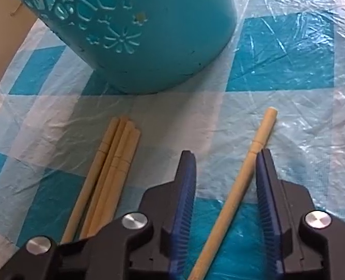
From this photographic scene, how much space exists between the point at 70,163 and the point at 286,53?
0.454 ft

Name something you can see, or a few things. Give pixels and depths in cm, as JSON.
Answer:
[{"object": "single chopstick", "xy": [227, 202], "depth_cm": 12.6}]

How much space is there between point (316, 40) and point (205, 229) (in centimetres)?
10.8

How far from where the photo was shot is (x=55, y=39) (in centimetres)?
28.4

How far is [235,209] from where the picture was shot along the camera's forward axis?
125mm

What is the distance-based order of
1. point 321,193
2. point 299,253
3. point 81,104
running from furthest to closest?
point 81,104, point 321,193, point 299,253

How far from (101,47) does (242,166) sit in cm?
8.9

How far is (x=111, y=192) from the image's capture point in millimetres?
156

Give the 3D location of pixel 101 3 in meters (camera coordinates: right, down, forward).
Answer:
(-0.033, -0.057, 0.127)

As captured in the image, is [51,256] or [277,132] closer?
[51,256]

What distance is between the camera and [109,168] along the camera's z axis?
164mm

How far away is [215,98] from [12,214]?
6.00 inches

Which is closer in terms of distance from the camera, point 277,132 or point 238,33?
point 277,132

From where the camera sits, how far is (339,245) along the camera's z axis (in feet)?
0.22

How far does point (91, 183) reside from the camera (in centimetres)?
16.6

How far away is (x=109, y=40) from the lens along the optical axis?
14.6 cm

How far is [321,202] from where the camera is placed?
109 millimetres

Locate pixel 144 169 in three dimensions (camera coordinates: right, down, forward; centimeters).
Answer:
(-1.4, 1.5, 15.8)
